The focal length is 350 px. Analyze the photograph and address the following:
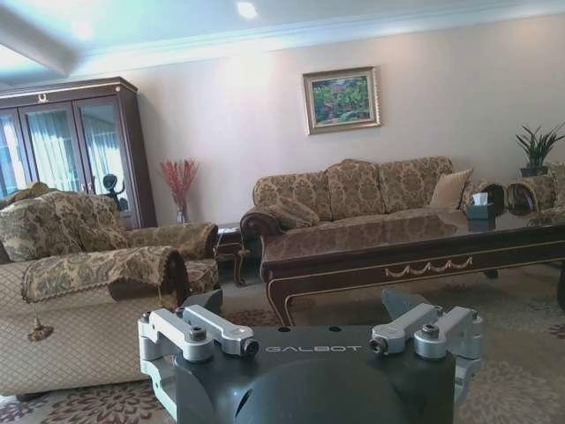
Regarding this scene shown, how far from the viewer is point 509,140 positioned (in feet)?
12.454

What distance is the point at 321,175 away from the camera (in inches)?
141.80

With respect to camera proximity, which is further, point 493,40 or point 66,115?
point 493,40

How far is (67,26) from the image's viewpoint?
10.302 ft

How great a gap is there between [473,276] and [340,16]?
288.0 centimetres

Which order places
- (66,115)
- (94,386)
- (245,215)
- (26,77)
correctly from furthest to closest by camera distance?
(26,77) > (66,115) > (245,215) > (94,386)

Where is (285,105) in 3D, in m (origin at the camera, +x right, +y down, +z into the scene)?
(0.022, -1.203, 3.756)

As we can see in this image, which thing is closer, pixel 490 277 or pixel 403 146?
pixel 490 277

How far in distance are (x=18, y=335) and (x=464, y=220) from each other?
2.456 metres

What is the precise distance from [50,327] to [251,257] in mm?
2152

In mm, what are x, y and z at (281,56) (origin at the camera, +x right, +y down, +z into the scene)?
(-25, -1709, 3704)

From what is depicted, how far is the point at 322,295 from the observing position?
8.329ft

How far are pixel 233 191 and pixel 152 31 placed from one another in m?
1.781

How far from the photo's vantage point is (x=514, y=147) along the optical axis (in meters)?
3.802

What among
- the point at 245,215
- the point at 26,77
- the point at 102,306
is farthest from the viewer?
the point at 26,77

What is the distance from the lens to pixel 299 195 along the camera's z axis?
351.9 cm

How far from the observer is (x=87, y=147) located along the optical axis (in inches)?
133.68

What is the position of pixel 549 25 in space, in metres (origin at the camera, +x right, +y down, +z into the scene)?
(2.863, -2.063, 3.719)

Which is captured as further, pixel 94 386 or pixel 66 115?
pixel 66 115

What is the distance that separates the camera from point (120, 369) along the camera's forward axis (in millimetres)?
1604

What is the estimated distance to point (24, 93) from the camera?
3272 millimetres

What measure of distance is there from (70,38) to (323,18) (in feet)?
8.316

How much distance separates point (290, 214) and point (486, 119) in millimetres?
2503
